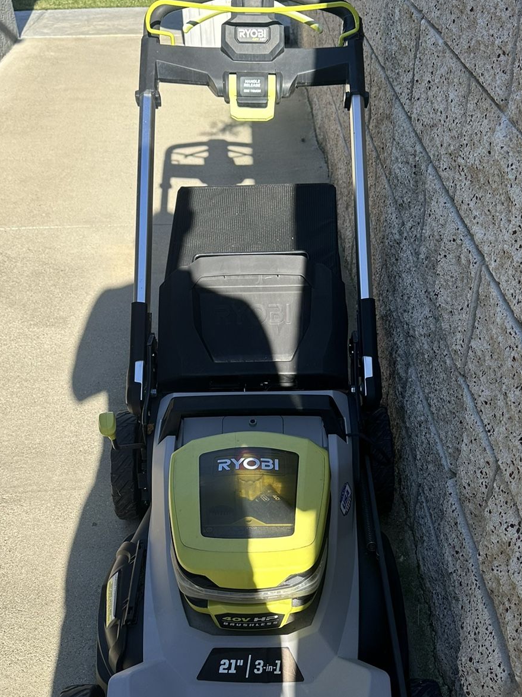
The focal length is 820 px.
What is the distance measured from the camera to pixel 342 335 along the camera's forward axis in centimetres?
288

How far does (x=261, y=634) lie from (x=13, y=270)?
3391mm

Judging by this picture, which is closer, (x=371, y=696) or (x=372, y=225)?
(x=371, y=696)

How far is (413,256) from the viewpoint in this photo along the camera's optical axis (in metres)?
2.87

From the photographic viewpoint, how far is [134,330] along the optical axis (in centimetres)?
286

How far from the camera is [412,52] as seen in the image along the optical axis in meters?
2.86

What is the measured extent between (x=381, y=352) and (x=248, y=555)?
179 cm

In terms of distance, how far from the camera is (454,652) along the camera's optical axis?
7.68 ft

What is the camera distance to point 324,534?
215cm

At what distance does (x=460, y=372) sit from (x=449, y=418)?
7.3 inches

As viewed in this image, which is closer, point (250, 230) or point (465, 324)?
point (465, 324)

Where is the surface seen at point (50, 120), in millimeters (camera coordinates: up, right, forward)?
(1903, -1766, 7070)

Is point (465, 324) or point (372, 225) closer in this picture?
point (465, 324)

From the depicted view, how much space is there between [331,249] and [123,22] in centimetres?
719

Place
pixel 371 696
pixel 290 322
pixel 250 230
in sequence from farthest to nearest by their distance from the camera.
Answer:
1. pixel 250 230
2. pixel 290 322
3. pixel 371 696

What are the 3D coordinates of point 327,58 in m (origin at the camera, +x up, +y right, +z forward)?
(1.05, 0.24, 3.05)

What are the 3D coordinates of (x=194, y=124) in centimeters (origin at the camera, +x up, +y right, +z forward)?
(184, -54, 691)

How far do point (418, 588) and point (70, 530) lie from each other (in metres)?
1.37

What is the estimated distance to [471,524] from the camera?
218 cm

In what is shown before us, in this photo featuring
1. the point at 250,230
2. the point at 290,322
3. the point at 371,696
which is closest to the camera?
the point at 371,696

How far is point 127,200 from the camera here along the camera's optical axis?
5748mm

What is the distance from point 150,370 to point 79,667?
1.03 meters

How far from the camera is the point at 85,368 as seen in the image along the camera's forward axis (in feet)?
13.4
